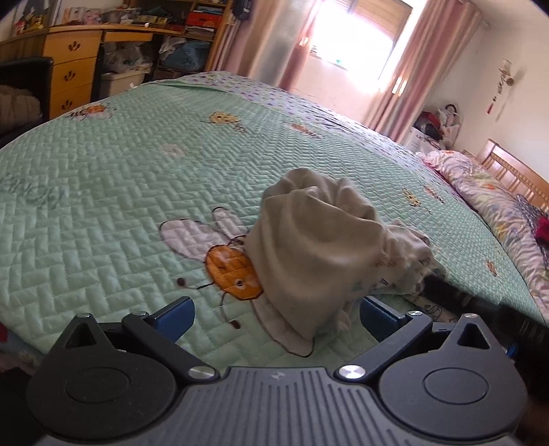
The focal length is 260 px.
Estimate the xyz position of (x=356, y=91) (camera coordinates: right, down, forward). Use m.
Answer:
(0.795, -1.475, 2.204)

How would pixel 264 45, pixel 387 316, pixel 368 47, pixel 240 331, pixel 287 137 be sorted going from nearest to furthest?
pixel 387 316
pixel 240 331
pixel 287 137
pixel 264 45
pixel 368 47

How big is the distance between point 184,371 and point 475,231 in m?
1.103

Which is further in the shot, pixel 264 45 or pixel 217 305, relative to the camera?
pixel 264 45

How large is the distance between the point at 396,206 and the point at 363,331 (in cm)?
43.5

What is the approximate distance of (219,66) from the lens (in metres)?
1.860

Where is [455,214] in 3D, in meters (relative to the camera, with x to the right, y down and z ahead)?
(0.710, -0.093, 0.844)

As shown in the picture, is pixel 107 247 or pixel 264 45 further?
pixel 264 45

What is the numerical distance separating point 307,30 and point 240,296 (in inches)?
98.50

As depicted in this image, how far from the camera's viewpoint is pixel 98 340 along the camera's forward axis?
6.4 centimetres

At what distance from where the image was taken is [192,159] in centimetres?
38.9

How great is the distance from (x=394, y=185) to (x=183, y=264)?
2.262ft

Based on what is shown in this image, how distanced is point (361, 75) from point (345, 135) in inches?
66.21

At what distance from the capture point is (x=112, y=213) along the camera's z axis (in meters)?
0.239

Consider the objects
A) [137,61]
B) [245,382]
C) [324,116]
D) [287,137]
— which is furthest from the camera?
[137,61]

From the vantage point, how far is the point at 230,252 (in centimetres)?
26.3

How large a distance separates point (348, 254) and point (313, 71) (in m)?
2.484

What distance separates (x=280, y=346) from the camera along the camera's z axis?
7.93 inches

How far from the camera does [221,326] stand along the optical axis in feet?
0.637

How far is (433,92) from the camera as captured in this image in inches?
79.89

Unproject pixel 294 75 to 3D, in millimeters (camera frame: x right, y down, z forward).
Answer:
(153, -1503, 2037)

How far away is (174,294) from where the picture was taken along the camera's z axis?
198mm

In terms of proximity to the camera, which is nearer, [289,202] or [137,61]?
[289,202]
